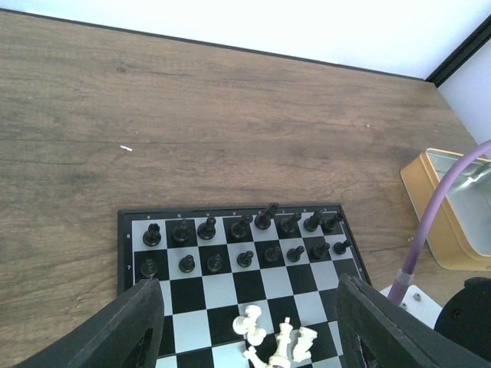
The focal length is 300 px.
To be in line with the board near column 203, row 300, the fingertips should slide 44 millimetres to the left.
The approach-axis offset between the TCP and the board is 143 millimetres.
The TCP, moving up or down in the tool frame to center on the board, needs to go 149 millimetres down.
